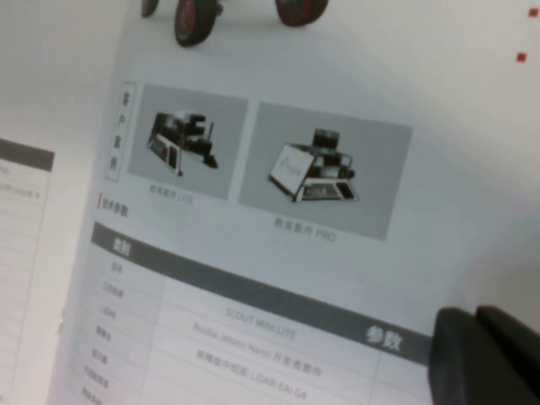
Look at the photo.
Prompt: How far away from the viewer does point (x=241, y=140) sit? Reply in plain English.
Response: The camera is separated from point (x=241, y=140) by 0.149 m.

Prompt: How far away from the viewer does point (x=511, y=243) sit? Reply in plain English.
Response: The camera is separated from point (x=511, y=243) by 0.117 m.

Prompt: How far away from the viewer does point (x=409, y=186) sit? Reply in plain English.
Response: The camera is separated from point (x=409, y=186) by 0.127 m.

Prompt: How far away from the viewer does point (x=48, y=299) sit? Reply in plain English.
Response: The camera is separated from point (x=48, y=299) by 0.192 m.

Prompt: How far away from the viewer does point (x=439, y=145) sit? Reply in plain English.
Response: The camera is separated from point (x=439, y=145) by 0.124 m.

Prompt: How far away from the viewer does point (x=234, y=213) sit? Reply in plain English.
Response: The camera is separated from point (x=234, y=213) by 0.149 m.

